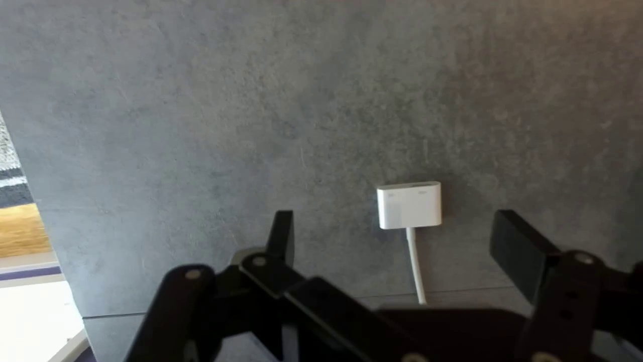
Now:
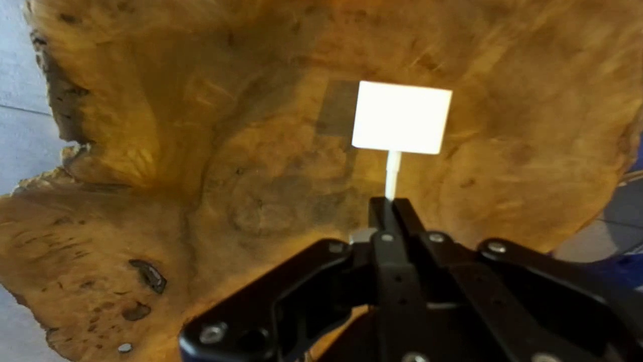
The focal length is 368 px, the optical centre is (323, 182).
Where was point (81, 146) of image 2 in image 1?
out of view
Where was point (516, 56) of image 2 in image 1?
out of view
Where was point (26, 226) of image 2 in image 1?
out of view
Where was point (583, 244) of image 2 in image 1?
out of view
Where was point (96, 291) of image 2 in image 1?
out of view
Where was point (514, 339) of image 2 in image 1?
on the gripper
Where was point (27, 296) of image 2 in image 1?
out of view
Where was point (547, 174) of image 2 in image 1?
out of view
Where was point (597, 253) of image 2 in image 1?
out of view
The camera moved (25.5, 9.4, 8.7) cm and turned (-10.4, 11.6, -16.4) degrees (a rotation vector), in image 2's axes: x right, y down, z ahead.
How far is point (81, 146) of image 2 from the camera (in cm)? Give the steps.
Same point in image 1: out of view, so can't triangulate
Depth ≈ 14.9 cm
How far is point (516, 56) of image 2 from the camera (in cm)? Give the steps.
Same point in image 1: out of view, so can't triangulate
Depth ≈ 15.0 cm
